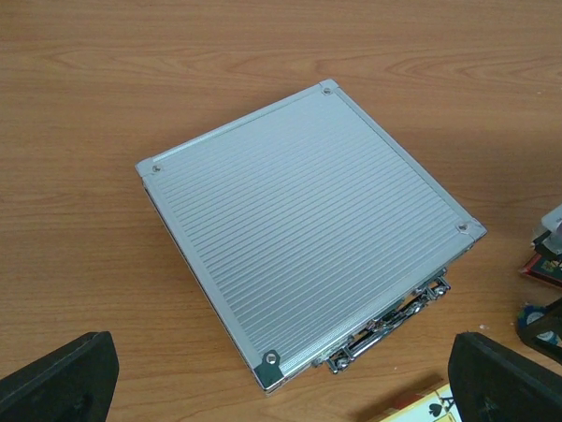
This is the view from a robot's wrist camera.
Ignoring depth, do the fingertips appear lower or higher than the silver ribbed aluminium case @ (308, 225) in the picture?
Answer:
The fingertips are lower in the picture.
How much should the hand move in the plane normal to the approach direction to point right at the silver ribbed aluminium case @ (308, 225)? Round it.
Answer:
Move the gripper 2 cm right and 4 cm down.
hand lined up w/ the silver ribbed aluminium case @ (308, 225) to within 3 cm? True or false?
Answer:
False
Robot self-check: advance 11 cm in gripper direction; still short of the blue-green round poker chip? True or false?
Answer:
True
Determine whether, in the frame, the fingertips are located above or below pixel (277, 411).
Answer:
In the frame, the fingertips are above pixel (277, 411).
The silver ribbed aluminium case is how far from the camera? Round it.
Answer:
27 cm from the camera.
